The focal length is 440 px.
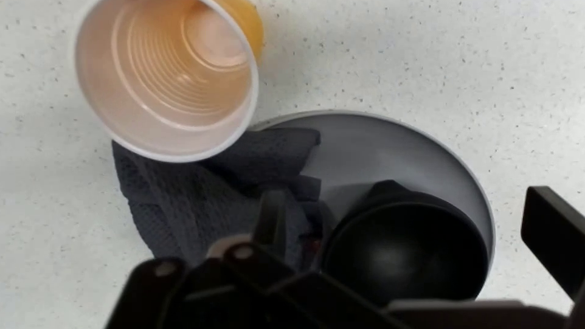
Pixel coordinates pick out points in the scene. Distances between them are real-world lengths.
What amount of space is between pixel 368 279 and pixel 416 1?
21.3cm

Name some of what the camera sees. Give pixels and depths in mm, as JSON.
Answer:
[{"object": "black bowl", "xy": [401, 252], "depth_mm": 351}]

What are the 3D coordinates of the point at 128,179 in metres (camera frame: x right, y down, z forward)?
(-0.111, 0.010, 0.311)

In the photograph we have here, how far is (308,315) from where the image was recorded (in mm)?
84

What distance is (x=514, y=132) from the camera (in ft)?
1.101

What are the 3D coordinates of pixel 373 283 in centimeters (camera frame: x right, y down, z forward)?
(6.5, 9.6, 35.6)

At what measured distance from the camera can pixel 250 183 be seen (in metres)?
0.338

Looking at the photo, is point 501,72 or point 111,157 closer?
point 501,72

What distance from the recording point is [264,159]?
324 millimetres

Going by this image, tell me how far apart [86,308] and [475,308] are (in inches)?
18.42

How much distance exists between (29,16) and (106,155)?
11.7 cm

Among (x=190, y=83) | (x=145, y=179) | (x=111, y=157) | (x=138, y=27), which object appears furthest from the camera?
(x=111, y=157)

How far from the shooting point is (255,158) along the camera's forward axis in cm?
32.4

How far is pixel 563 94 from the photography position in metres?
0.318

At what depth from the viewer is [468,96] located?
327 millimetres

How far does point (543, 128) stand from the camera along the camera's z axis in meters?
0.331

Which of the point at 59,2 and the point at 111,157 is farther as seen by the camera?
the point at 111,157

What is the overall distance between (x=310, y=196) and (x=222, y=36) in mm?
144
